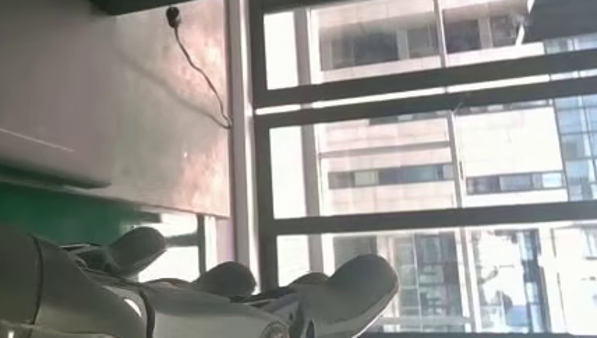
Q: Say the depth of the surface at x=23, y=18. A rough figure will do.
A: Looks like 38 centimeters.
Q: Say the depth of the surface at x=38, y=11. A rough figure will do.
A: Looks like 40 centimeters.
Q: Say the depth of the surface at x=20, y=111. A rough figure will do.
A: Looks like 38 centimeters.
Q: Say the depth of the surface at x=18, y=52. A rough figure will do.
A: Looks like 38 centimeters.
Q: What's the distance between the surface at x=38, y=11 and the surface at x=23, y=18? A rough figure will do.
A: Best guess: 2 centimeters.
